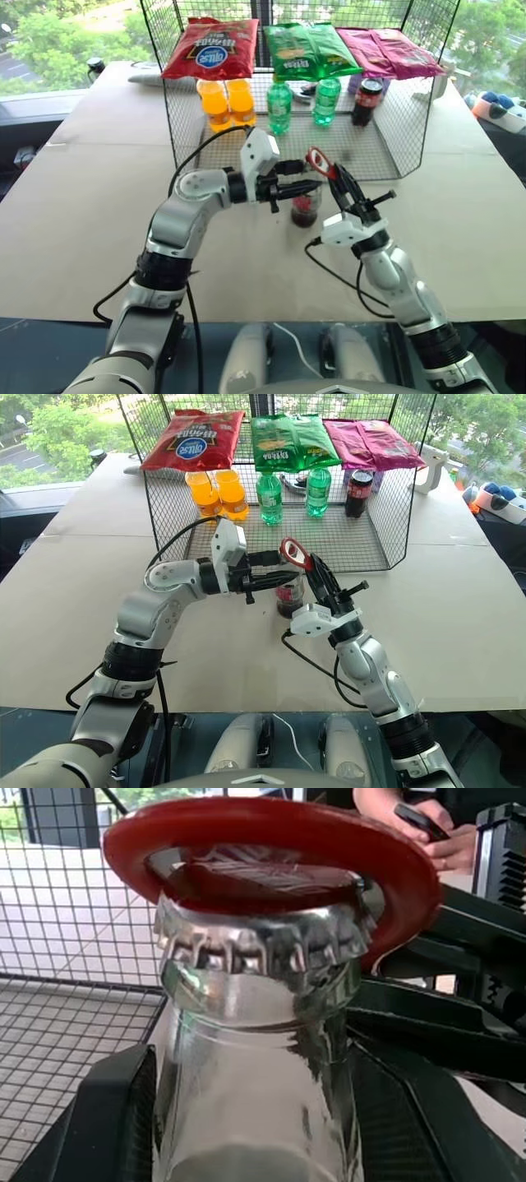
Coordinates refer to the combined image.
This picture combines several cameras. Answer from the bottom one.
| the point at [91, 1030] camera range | 32.9cm |
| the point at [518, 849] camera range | 15.5cm |
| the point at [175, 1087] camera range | 9.4cm |
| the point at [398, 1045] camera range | 10.8cm |
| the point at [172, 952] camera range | 8.1cm |
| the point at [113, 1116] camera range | 7.8cm |
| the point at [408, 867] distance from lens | 6.7cm |
